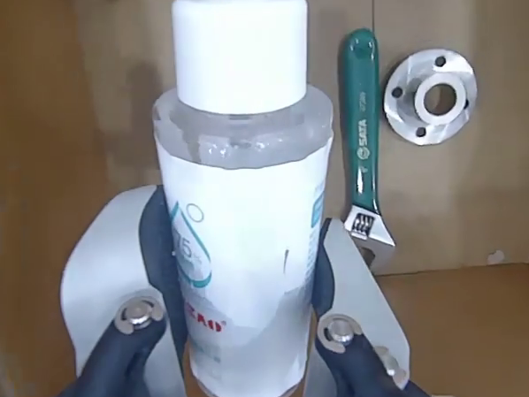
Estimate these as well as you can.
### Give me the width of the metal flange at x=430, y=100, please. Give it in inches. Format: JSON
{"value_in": 2.2}

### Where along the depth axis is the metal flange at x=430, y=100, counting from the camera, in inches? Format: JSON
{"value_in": 10.2}

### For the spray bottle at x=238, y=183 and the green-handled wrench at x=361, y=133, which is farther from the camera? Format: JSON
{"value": "green-handled wrench"}

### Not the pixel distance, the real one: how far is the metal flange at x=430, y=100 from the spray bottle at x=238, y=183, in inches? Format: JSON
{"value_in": 8.6}

